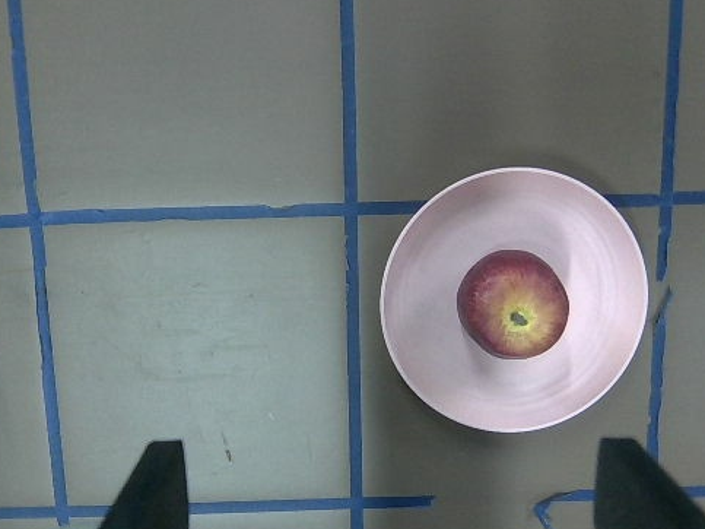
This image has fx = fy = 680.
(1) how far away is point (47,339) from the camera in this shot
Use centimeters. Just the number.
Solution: 52.0
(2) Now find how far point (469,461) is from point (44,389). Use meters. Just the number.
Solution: 0.339
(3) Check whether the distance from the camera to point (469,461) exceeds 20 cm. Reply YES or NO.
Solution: YES.
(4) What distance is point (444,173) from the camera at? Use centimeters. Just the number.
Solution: 51.3
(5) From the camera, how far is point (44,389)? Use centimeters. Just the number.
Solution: 52.5
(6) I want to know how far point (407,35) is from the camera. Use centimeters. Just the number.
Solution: 50.0
